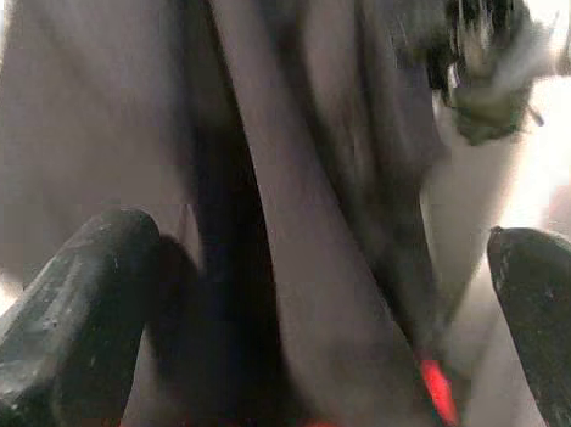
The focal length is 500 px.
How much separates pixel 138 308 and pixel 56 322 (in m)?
0.03

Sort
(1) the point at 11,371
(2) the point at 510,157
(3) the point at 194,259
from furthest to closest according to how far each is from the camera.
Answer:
(2) the point at 510,157
(3) the point at 194,259
(1) the point at 11,371

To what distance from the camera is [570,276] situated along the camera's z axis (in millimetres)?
75

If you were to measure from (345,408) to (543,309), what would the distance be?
5.4cm

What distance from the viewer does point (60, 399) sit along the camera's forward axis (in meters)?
0.06

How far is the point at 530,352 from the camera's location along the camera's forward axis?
8.9cm

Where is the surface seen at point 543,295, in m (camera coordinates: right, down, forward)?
(0.043, 0.014, 0.083)

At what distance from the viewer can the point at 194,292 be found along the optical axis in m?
0.11

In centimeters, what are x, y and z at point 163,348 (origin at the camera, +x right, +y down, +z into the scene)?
(-2.5, 2.8, 10.3)

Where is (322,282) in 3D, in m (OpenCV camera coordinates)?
(0.008, 0.016, 0.116)

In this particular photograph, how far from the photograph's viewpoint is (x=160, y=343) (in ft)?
0.34

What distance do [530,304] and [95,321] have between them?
0.07 m

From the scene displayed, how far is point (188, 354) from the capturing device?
0.361ft

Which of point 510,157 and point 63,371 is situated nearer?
point 63,371

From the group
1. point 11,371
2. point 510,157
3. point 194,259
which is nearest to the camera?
point 11,371

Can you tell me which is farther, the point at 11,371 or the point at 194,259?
the point at 194,259

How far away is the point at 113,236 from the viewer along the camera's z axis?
3.23 inches

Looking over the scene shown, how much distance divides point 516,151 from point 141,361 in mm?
491

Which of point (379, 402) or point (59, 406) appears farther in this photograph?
point (379, 402)

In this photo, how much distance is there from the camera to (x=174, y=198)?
0.406 feet

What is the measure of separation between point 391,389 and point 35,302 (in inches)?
3.22

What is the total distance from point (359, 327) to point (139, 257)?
53 mm

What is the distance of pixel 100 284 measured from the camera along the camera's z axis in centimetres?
7.1
